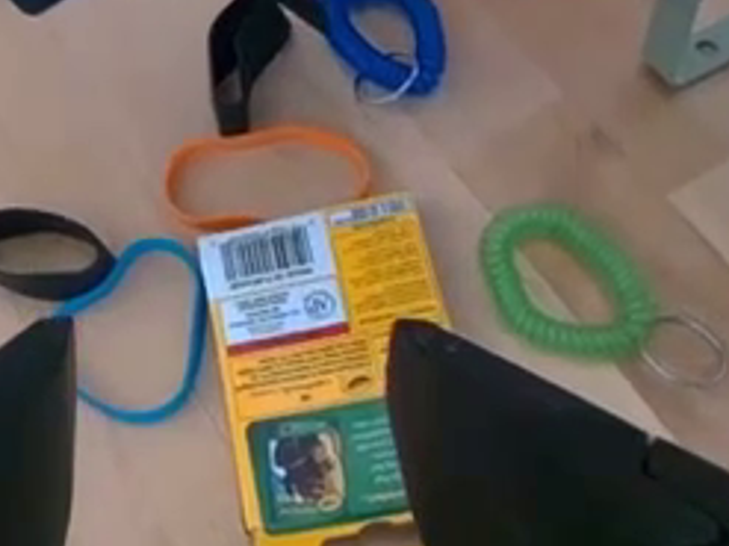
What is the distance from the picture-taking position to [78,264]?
320 mm

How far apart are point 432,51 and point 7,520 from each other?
11.72 inches

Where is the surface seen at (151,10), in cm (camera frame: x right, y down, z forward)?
(-8.3, -10.3, 36.5)

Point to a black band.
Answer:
[33, 249]

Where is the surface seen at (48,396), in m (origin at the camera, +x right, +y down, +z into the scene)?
(-0.027, 0.011, 0.080)

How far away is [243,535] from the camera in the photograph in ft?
0.941

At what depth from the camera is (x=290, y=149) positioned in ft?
1.108

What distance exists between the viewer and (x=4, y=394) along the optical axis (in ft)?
0.257

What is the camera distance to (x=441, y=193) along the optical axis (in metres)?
0.329

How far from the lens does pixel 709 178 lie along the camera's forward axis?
0.329 meters

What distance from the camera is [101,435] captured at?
11.75 inches

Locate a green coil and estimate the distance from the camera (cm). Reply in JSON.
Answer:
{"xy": [571, 290], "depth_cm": 31.4}

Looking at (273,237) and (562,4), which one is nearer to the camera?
(273,237)

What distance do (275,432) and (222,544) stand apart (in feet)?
0.120

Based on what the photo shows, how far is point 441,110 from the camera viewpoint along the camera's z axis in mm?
342

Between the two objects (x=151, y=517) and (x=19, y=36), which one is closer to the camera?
(x=151, y=517)

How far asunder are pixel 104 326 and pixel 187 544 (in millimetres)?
76

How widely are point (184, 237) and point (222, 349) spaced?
48 millimetres

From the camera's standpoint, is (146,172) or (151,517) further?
(146,172)
